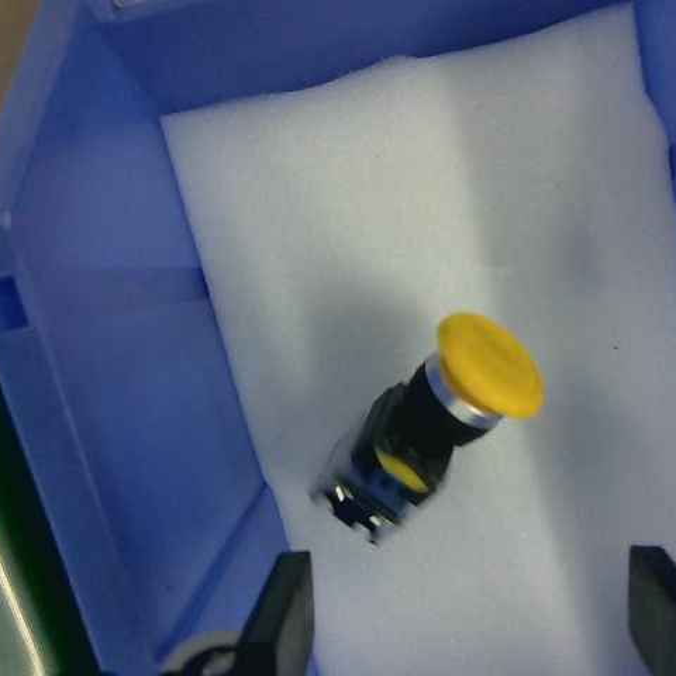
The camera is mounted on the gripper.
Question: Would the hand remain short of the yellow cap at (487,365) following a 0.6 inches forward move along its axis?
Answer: Yes

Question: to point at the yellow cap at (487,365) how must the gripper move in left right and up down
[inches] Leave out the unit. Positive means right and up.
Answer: (0.3, 1.8)

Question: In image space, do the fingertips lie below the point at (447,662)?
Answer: No

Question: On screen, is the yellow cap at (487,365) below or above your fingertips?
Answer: Above

